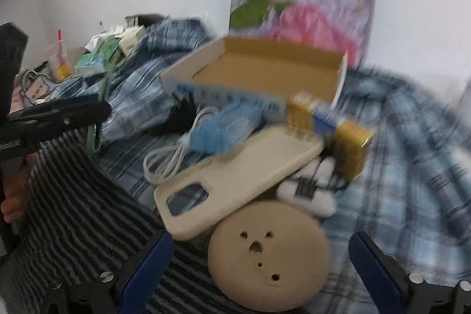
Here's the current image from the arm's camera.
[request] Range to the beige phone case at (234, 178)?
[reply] 17.4 cm
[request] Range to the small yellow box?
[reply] 15.4 cm
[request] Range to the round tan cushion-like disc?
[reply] 12.8 cm
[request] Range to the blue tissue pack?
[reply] 17.9 cm
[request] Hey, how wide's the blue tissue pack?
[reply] 3.6 cm
